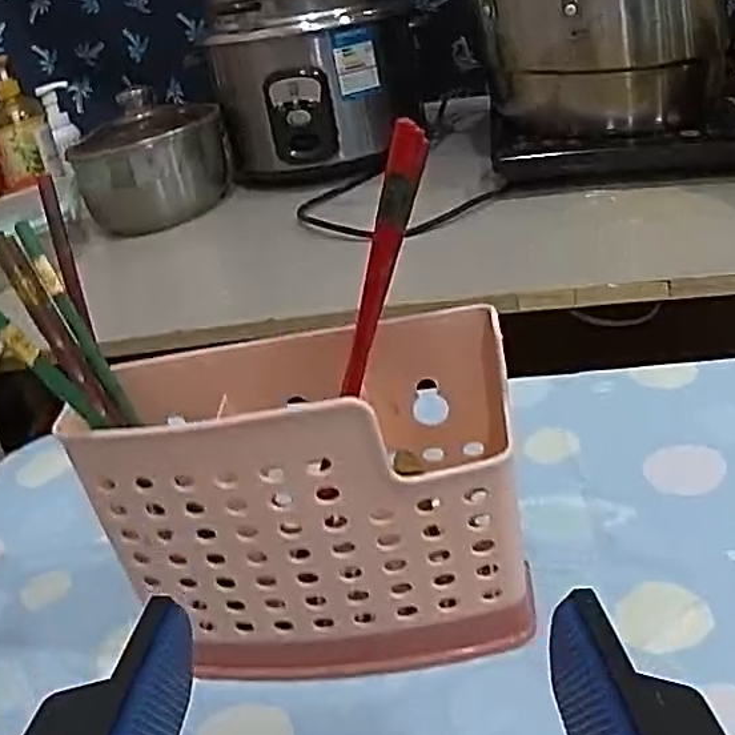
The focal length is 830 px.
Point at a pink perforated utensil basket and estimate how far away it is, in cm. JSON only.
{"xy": [258, 505], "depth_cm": 32.6}
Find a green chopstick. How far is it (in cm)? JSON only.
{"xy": [117, 397], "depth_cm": 36.3}
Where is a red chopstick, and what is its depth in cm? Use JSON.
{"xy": [406, 151], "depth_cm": 29.7}
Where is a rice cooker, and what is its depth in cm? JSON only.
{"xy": [310, 48], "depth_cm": 81.2}
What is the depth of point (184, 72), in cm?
114.6
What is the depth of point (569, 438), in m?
0.495
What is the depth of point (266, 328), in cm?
64.4
